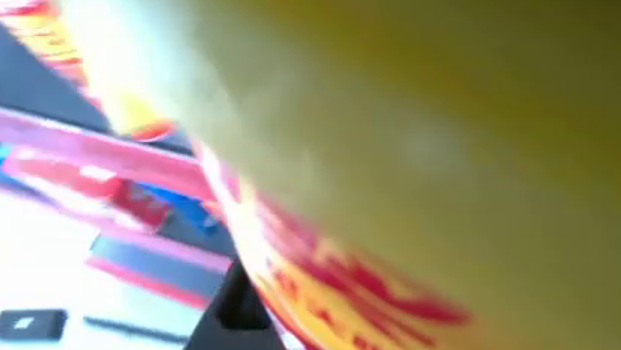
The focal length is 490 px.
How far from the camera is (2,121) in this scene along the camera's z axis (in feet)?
1.742

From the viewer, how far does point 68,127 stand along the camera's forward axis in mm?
490

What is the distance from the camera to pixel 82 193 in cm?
84.2

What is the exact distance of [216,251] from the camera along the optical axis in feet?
2.930

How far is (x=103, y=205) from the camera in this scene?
2.833 ft

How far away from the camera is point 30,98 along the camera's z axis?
520mm
